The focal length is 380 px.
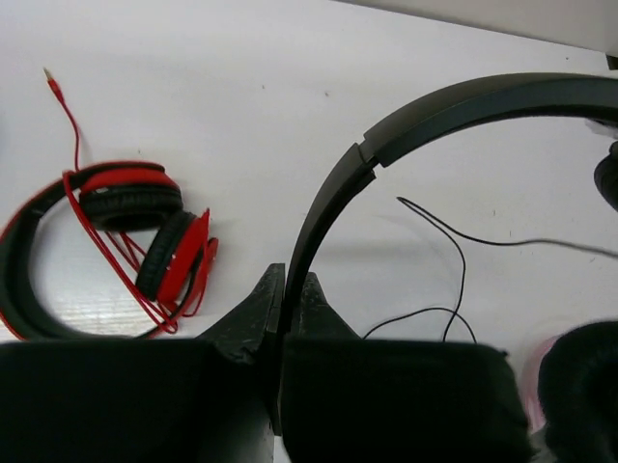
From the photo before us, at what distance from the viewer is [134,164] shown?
1.073 ft

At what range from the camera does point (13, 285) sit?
325 millimetres

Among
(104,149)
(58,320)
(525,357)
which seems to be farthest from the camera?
(525,357)

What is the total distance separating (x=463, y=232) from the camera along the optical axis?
1.639 ft

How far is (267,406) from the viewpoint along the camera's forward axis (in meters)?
0.063

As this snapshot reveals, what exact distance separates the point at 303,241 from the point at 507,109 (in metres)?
0.058

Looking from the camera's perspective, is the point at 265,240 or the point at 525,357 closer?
the point at 265,240

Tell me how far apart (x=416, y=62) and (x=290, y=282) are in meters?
0.521

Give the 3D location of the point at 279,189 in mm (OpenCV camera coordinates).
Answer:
(-34, -53, 441)

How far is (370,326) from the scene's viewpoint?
17.24 inches

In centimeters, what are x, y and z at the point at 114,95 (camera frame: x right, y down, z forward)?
(-21.2, -15.3, 40.9)

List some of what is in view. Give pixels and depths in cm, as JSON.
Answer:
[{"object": "white table", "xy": [241, 77], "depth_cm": 45.5}, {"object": "headband", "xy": [435, 111], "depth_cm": 8.6}]

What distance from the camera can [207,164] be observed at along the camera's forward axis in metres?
0.423

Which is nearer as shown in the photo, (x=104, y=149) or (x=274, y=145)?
(x=104, y=149)

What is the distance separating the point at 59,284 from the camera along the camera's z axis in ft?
1.179

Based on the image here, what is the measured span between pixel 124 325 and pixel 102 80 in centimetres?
26.4

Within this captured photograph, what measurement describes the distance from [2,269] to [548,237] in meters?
0.644

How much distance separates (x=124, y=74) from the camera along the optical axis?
416 millimetres
